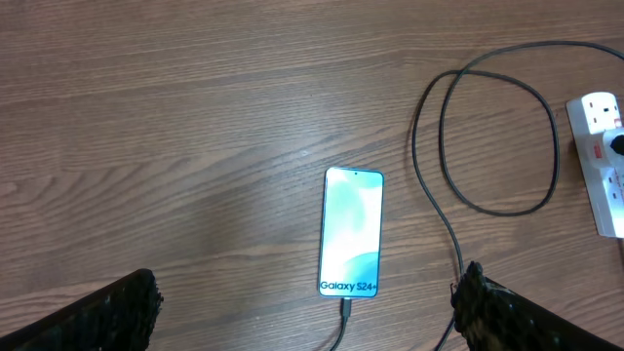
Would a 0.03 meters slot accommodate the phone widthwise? no
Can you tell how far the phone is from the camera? 0.399 meters
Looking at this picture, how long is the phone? 0.157 meters
